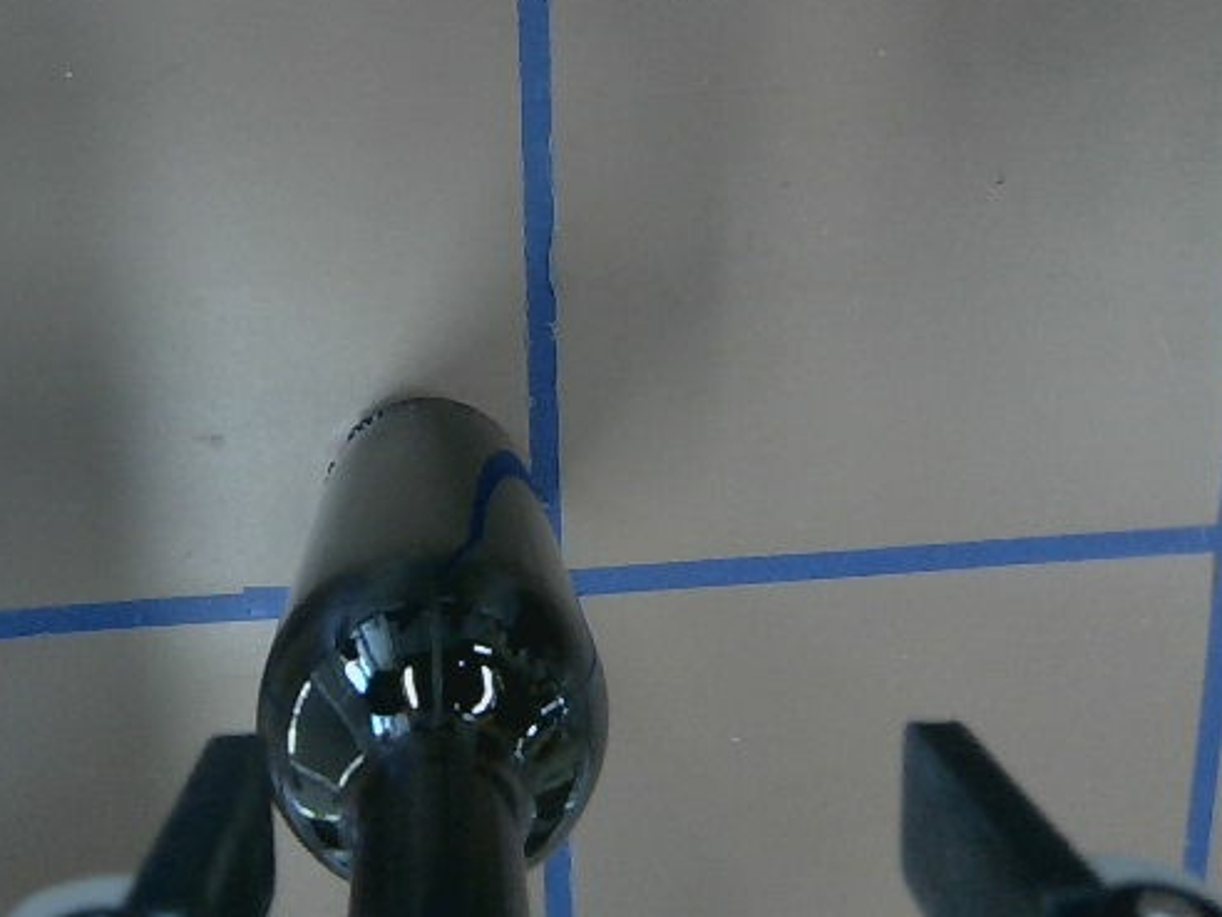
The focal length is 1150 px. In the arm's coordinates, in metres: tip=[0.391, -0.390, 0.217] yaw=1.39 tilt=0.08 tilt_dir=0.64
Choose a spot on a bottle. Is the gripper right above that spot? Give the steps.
Bottle: at (435, 726)
Going straight down, the gripper lands at: (528, 551)
Error right in the picture ≈ -0.021 m
Error up in the picture ≈ -0.019 m
Picture right, in the arm's axes = (cos(yaw), sin(yaw)) = (cos(1.39), sin(1.39)) = (0.180, 0.984)
Picture up, in the arm's axes = (-sin(yaw), cos(yaw)) = (-0.984, 0.180)
Move = error right · picture right + error up · picture up = -0.021 · (0.180, 0.984) + (-0.019) · (-0.984, 0.180) = (0.015, -0.024) m
Target = tip + move = (0.391, -0.390) + (0.015, -0.024) = (0.406, -0.414) m
Distance to move = √(0.015² + (-0.024)²) = 0.028 m
Lined up (within 0.02 m)? 0.028 ≥ 0.02, so no
